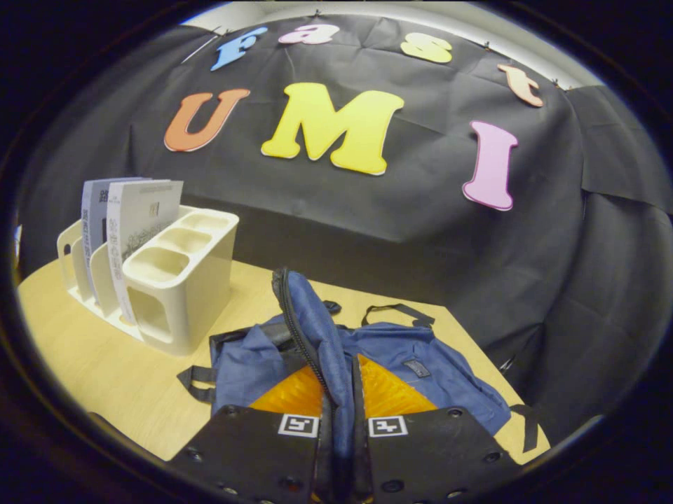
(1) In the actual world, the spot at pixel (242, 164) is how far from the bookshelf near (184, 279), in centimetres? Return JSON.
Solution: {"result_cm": 50.0}
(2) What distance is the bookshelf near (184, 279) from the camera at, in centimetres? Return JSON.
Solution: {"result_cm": 22.2}
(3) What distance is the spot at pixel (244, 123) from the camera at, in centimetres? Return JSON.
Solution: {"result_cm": 56.6}
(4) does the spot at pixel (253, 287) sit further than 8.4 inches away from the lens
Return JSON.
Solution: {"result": true}
